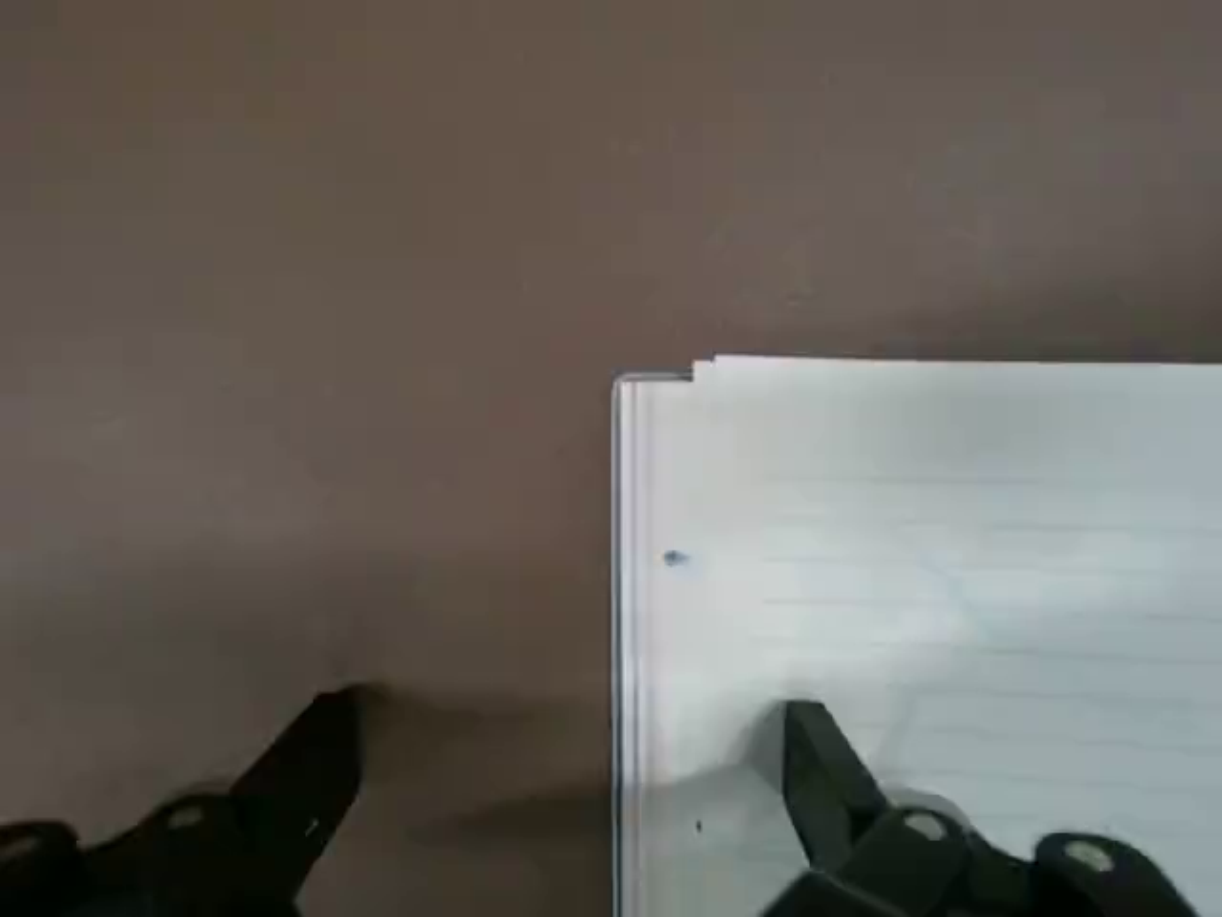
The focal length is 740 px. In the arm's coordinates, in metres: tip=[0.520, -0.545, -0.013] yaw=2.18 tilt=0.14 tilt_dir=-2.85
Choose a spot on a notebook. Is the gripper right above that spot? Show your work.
Notebook: pixel (965, 554)
Spot straight below the gripper: (575, 709)
Gap right in the image ≈ 0.075 m
Gap up in the image ≈ 0.034 m
Image right, in the arm's axes = (cos(yaw), sin(yaw)) = (cos(2.18), sin(2.18)) = (-0.572, 0.820)
Image up, in the arm's axes = (-sin(yaw), cos(yaw)) = (-0.820, -0.572)
Move = gap right * image right + gap up * image up = 0.075 * (-0.572, 0.820) + 0.034 * (-0.820, -0.572) = (-0.071, 0.042) m
Target = tip + move = (0.520, -0.545) + (-0.071, 0.042) = (0.449, -0.503) m
Distance to move = sqrt((-0.071)^2 + 0.042^2) = 0.082 m
Lined up (within 0.02 m)? 0.082 >= 0.02, so no
